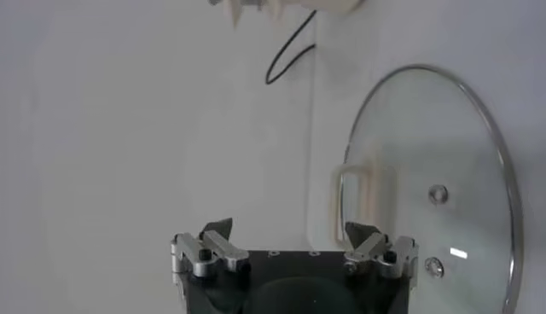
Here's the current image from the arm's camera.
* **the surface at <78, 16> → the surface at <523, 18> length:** 77.5 centimeters
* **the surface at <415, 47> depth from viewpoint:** 26.9 centimeters
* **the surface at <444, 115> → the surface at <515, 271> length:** 11.8 centimeters
